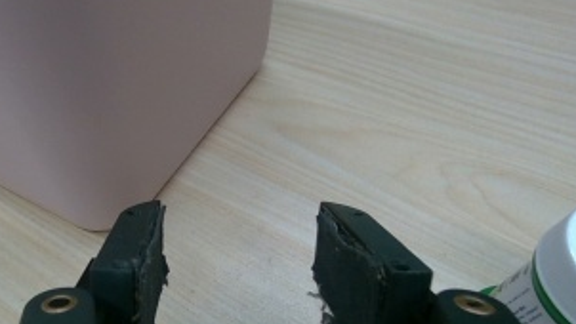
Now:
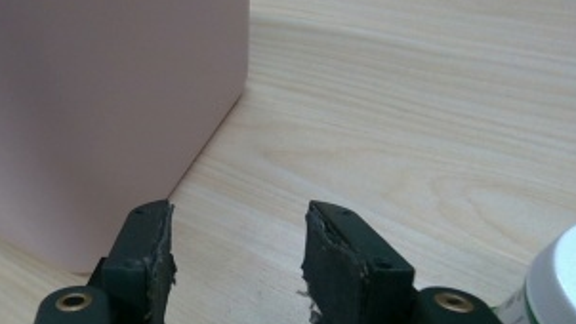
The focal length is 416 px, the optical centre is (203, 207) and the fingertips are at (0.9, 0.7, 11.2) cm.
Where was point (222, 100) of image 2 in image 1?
[237, 78]
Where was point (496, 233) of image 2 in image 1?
[500, 219]
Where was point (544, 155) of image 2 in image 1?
[550, 149]
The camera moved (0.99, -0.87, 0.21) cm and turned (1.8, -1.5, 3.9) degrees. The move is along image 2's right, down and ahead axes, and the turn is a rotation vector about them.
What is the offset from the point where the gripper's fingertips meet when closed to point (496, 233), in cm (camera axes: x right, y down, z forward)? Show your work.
Same point in image 1: (500, 219)
Lens distortion: small
Without the rotation = (500, 219) rotated by (-1.8, 1.5, -3.9) degrees = (518, 211)
Parallax in x = 518 - 496 = 22 px
Pixels from centre = 518 - 203 = 315 px
Depth = (focal length * move right - pixels from centre * move ahead) / parallax = (416 * 0.99 - 315 * 0.21) / 22 = (411.84 - 66.15) / 22 = 345.69 / 22 = 15.7 cm
Right of the camera = (x - centre x) * depth / focal length = (496 - 203) * 15.7 / 416 = 11.1 cm
Down from the camera = (y - centre y) * depth / focal length = (233 - 207) * 15.7 / 416 = 1.0 cm
Offset = (right, down, depth) - fingertips = (11.1, 1.0, 15.7) - (0.9, 0.7, 11.2) = (10.2, 0.3, 4.5) cm
If I closed now, would that point be between the fingertips? no
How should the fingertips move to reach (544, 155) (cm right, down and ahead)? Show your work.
Same point in image 1: (550, 149)
Lens distortion: small
Without the rotation = (550, 149) rotated by (-1.8, 1.5, -3.9) degrees = (563, 137)
Parallax in x = 563 - 544 = 19 px
Pixels from centre = 563 - 203 = 360 px
Depth = (focal length * move right - pixels from centre * move ahead) / parallax = (416 * 0.99 - 360 * 0.21) / 19 = (411.84 - 75.6) / 19 = 336.24 / 19 = 17.7 cm
Right of the camera: about 14.7 cm
Down from the camera: about -2.2 cm
Offset = (right, down, depth) - fingertips = (14.7, -2.2, 17.7) - (0.9, 0.7, 11.2) = (13.8, -2.9, 6.5) cm
If I closed now, would that point be between the fingertips? no
